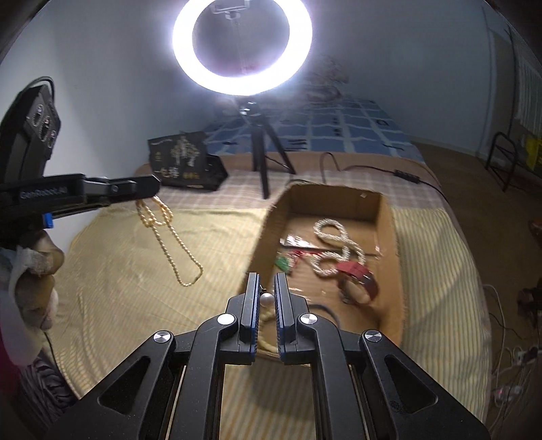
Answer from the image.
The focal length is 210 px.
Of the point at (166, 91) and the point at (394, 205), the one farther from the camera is the point at (166, 91).
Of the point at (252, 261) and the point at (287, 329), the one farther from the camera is the point at (252, 261).
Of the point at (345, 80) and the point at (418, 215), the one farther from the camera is the point at (345, 80).
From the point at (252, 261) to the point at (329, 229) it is 15.1 cm.
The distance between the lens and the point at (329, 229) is 32.8 cm.
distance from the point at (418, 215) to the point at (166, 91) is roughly 101.9 cm
